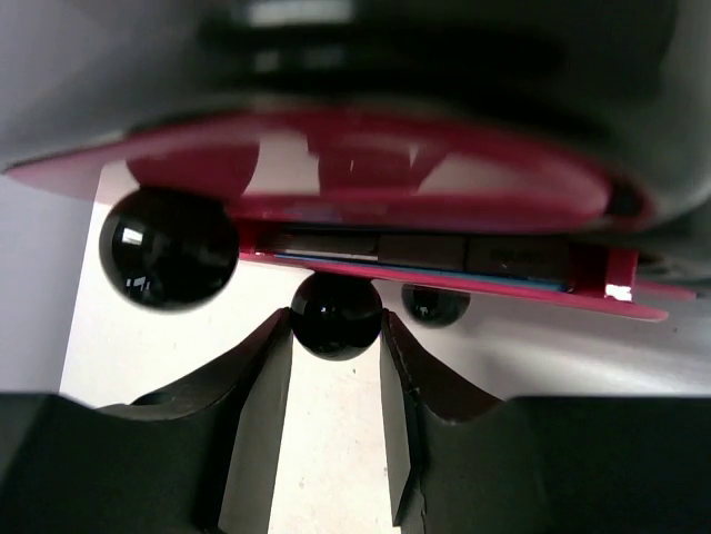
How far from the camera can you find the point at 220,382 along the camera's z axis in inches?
3.36

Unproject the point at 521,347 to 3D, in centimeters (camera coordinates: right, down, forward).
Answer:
(7.4, 3.3, 19.4)

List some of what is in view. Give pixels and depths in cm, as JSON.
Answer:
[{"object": "black round knob", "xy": [337, 315], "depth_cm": 13.3}]

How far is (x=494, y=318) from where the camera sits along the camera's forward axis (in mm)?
204

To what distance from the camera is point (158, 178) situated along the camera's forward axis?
0.275 ft

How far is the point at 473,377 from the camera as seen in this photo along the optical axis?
20.7 cm

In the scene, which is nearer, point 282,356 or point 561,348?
point 282,356

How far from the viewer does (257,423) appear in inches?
3.37

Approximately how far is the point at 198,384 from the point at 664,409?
0.075 meters

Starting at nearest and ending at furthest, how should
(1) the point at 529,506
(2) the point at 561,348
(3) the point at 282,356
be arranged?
(1) the point at 529,506 < (3) the point at 282,356 < (2) the point at 561,348

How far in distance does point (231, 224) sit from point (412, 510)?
0.224ft

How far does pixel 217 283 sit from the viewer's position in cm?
9.8

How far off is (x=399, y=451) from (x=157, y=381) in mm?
407

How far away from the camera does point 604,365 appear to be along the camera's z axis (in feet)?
0.561

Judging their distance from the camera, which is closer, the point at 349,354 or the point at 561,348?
the point at 349,354

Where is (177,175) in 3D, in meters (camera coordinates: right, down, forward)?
(-0.033, -0.018, 0.079)

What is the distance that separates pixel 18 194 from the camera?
59.5cm

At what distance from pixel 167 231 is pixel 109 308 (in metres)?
0.520
